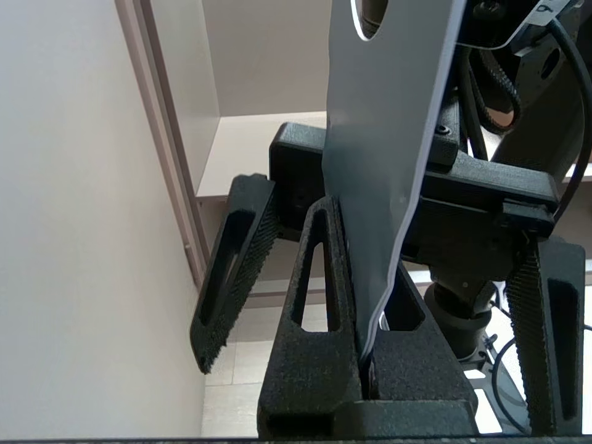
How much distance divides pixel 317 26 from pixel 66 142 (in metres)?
1.02

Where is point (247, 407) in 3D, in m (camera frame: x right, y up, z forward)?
(-0.123, -0.471, 1.006)

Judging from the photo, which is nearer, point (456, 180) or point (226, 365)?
point (456, 180)

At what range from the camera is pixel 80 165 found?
493 millimetres

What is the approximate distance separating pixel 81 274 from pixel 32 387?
0.14 meters

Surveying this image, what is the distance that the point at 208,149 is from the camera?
1.18m

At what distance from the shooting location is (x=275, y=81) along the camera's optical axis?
137.2 centimetres

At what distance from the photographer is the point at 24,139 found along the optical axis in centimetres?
38.9

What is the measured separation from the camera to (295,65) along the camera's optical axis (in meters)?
1.34

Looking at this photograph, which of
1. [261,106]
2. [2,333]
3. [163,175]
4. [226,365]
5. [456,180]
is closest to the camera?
[456,180]

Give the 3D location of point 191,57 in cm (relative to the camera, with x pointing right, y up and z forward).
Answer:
(-27.0, 42.5, 104.5)

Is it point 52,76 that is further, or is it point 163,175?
point 163,175

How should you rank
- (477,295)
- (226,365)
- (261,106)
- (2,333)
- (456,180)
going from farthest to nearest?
(261,106) → (226,365) → (477,295) → (2,333) → (456,180)

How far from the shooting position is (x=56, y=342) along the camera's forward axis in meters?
0.41

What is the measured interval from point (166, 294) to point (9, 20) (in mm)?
531

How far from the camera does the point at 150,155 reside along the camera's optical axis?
30.66 inches

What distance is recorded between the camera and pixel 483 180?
0.15m

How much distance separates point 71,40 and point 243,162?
2.247 ft

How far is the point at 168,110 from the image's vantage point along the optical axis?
2.811 feet

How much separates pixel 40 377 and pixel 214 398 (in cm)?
70.5

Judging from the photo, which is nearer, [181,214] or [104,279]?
[104,279]

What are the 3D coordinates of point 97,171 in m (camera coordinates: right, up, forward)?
(-0.265, 0.068, 0.538)

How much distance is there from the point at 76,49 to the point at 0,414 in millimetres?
423
